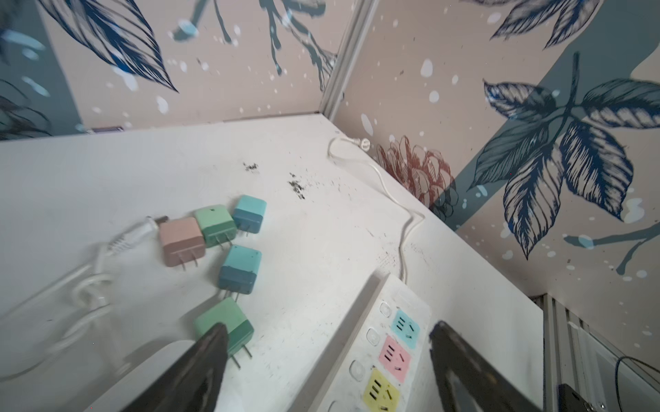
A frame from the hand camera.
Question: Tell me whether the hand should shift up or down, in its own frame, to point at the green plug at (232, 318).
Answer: Down.

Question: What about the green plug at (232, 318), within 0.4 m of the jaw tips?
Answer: Yes.

